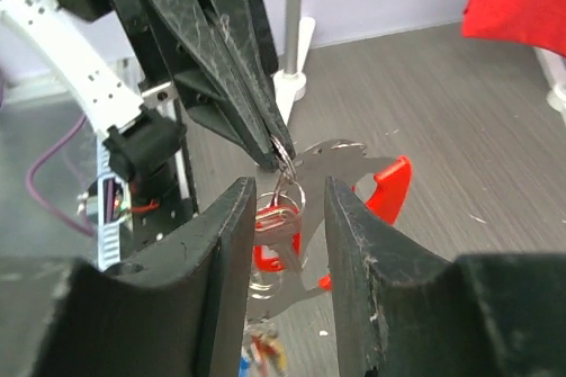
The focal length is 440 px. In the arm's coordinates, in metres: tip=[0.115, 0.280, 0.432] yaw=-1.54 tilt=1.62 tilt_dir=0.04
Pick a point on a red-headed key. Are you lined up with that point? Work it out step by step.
Red-headed key: pixel (280, 239)
Where the gripper would land if it went straight down: below the image
Offset right in the image ≈ -0.004 m
Offset up in the image ≈ 0.010 m
Image right, in the arm's axes = (cos(yaw), sin(yaw)) = (cos(-1.54), sin(-1.54)) = (0.031, -1.000)
Image up, in the arm's axes = (-sin(yaw), cos(yaw)) = (1.000, 0.031)
Move = offset right × image right + offset up × image up = -0.004 × (0.031, -1.000) + 0.010 × (1.000, 0.031) = (0.010, 0.004) m
New position = tip + move = (0.115, 0.280) + (0.010, 0.004) = (0.125, 0.284) m
Distance to move = √(0.010² + 0.004²) = 0.011 m
Lined up (within 0.02 m)? 0.011 < 0.02, so yes
